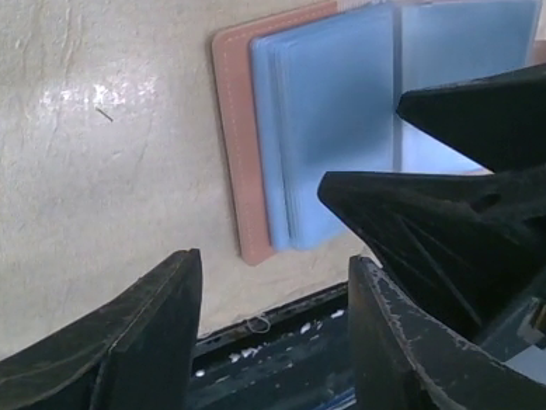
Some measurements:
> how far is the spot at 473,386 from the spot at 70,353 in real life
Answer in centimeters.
5.4
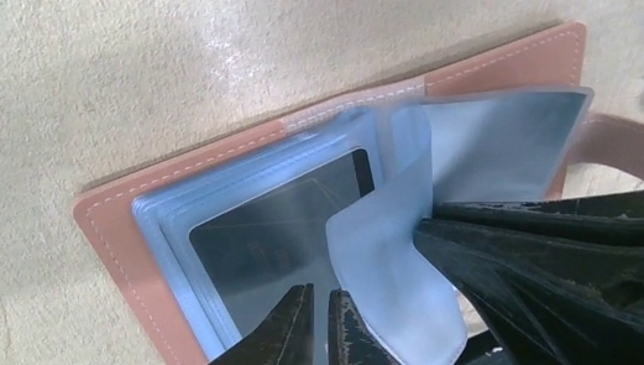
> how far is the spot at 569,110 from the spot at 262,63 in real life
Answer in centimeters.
11.1
